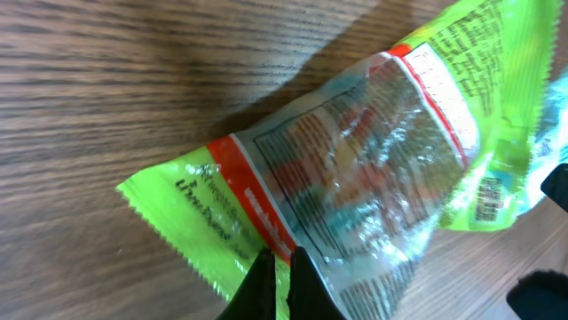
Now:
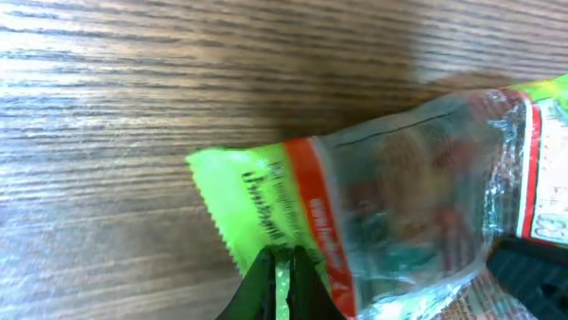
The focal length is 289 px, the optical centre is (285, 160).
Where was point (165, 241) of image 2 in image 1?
[13, 266]
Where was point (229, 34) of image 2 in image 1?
[57, 19]
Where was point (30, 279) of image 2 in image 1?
out of view
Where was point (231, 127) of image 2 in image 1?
[81, 126]
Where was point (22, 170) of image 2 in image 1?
out of view
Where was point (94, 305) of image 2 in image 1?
out of view
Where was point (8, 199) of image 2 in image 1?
out of view
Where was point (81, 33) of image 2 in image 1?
out of view
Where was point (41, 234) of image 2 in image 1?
out of view
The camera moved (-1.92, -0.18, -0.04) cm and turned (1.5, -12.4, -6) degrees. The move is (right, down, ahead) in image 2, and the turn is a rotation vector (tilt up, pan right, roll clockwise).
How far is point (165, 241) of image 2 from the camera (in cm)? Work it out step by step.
In image 1: (13, 266)
Lens distortion: small
With the camera's turn undone = (13, 266) rotated by (-1.5, 12.4, 6) degrees = (103, 236)
Disparity in x = 103 − 165 = -62 px
Pixels from centre = 103 − 285 = -182 px
Depth = (focal length × move right − pixels from centre × move ahead) / disparity = (289 × (-1.92) − (-182) × (-0.04)) / (-62) = (-554.88 − 7.28) / (-62) = -562.16 / (-62) = 9.1 cm
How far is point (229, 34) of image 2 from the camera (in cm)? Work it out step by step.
In image 1: (57, 19)
Lens distortion: small
With the camera's turn undone = (57, 19) rotated by (-1.5, 12.4, 6) degrees = (159, 28)
Disparity in x = 159 − 229 = -70 px
Pixels from centre = 159 − 285 = -126 px
Depth = (focal length × move right − pixels from centre × move ahead) / disparity = (289 × (-1.92) − (-126) × (-0.04)) / (-70) = (-554.88 − 5.04) / (-70) = -559.92 / (-70) = 8.0 cm
